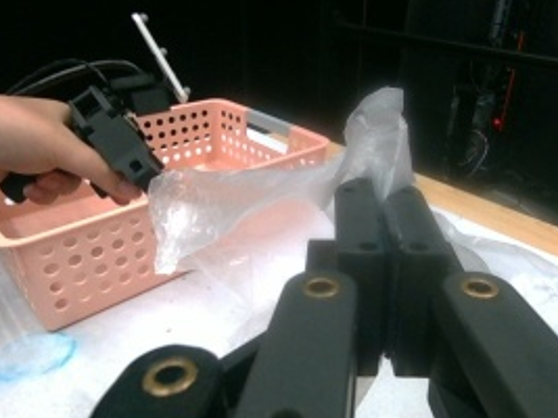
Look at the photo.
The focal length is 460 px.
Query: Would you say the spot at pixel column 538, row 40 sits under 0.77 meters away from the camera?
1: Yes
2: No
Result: 2
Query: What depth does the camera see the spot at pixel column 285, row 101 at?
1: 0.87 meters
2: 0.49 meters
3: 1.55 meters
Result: 3
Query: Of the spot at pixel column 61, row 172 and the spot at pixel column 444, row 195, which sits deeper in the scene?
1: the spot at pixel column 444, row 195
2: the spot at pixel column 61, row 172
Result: 1
